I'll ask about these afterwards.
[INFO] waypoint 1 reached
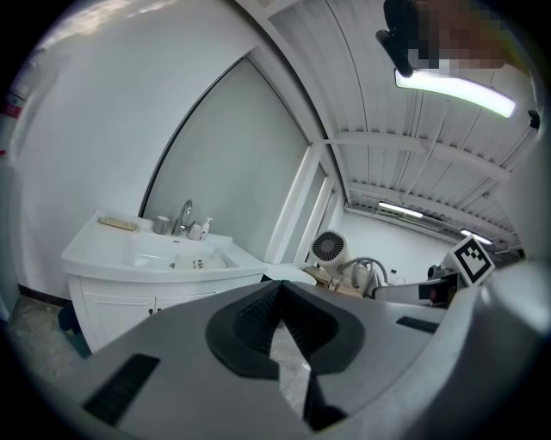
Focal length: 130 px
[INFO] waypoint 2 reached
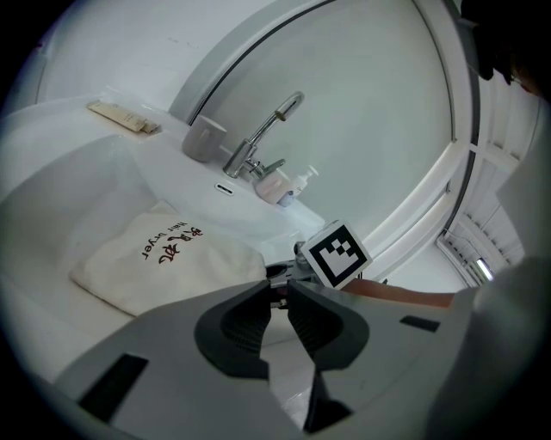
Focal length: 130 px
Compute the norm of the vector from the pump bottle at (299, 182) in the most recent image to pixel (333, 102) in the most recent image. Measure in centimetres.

It's about 41.9 centimetres.

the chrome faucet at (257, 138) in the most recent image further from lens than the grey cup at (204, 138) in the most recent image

yes

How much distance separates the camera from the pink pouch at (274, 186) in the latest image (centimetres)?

It's about 36.2 centimetres away.

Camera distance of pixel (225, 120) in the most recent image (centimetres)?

The depth is 40.1 centimetres.

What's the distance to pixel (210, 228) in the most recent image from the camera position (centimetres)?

I'd estimate 34.5 centimetres.

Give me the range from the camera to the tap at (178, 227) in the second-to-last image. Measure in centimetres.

About 72.4 centimetres.

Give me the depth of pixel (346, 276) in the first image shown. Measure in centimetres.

Estimated at 21.9 centimetres.

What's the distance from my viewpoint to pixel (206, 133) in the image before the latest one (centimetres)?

About 86.6 centimetres.

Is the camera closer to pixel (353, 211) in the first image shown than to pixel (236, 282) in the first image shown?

no

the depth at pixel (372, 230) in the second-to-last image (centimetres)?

Looks like 390.8 centimetres.

